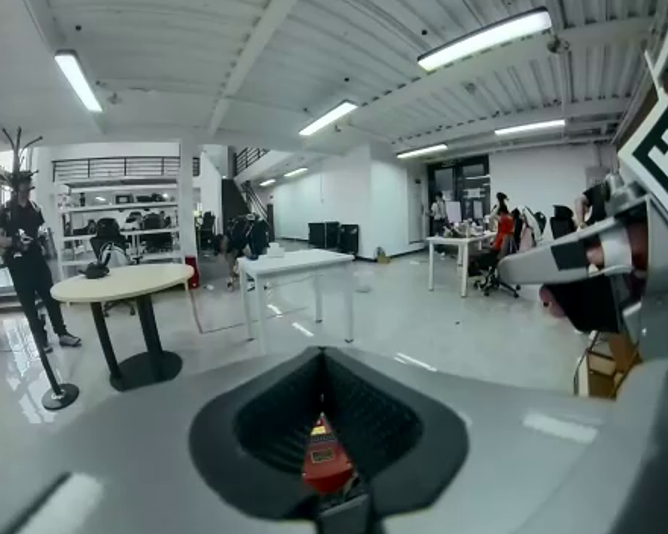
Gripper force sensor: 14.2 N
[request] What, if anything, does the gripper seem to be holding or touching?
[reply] Apparently a red object between its black fingers
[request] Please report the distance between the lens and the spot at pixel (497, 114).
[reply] 2.94 m
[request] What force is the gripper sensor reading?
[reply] 14.2 N
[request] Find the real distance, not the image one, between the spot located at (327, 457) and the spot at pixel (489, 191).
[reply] 6.16 m
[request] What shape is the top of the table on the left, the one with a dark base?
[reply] The tabletop is round.
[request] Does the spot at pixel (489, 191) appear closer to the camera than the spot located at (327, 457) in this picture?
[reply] No
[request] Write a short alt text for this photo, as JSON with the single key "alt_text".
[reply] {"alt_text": "Wide-angle view from a robot gripper of a bright indoor workspace with tables, shelves and several people"}
